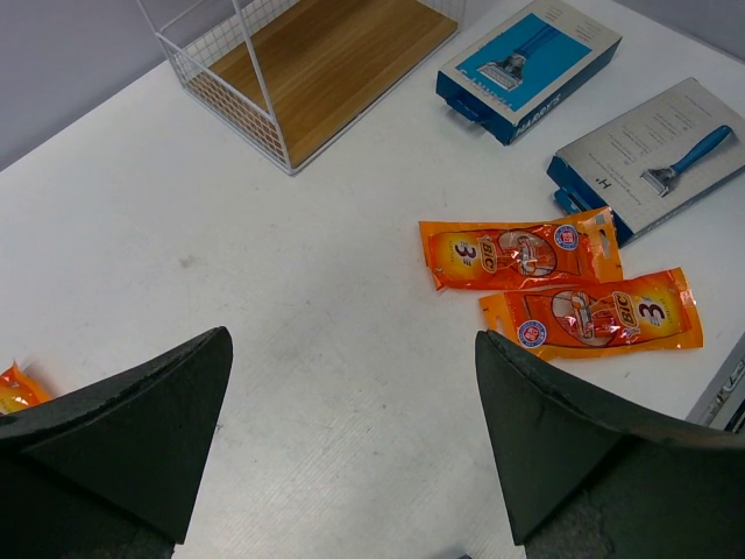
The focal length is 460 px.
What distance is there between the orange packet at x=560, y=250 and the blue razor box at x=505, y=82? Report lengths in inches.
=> Around 8.1 in, point to point.
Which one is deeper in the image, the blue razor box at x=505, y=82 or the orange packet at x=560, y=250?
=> Probably the blue razor box.
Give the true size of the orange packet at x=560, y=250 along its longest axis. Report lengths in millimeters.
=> Looks like 180 mm.
